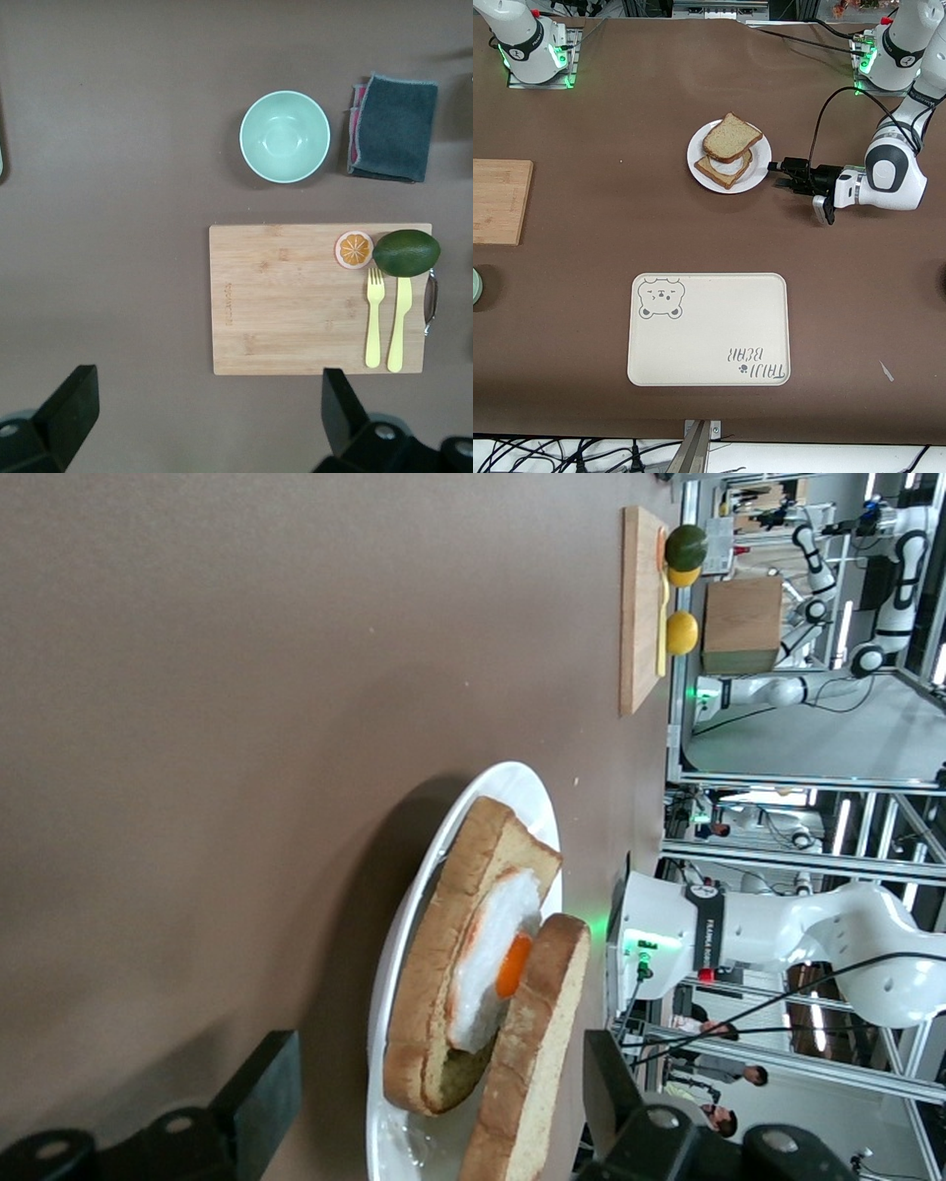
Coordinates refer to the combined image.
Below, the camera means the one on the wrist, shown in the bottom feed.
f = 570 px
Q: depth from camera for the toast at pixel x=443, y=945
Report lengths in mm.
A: 230 millimeters
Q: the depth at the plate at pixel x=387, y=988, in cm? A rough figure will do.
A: 17 centimeters
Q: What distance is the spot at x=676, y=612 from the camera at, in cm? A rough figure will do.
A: 103 centimeters
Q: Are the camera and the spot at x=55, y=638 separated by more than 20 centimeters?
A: No
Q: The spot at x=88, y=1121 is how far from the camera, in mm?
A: 128 millimeters
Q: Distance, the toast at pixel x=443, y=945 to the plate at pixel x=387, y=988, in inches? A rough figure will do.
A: 2 inches
